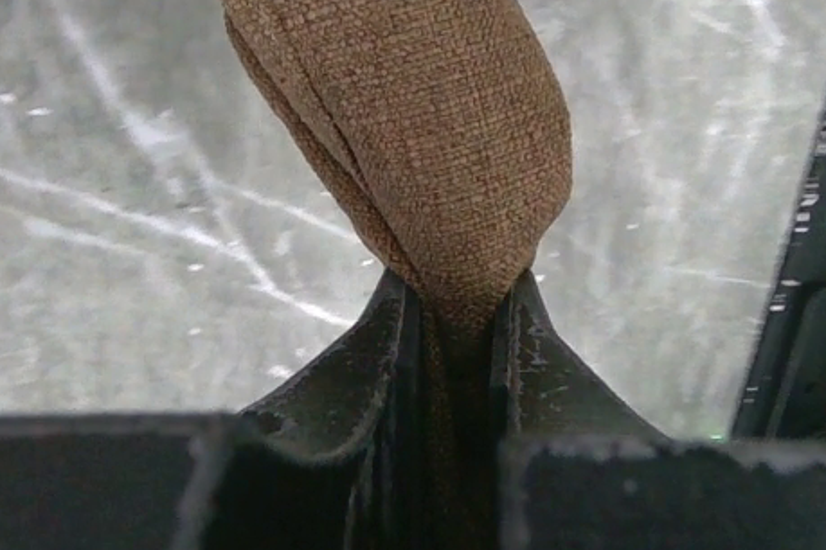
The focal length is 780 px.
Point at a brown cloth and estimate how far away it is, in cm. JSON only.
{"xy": [377, 26], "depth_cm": 11.0}
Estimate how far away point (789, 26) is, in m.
0.319
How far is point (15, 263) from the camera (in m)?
0.238
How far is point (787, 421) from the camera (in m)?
0.364
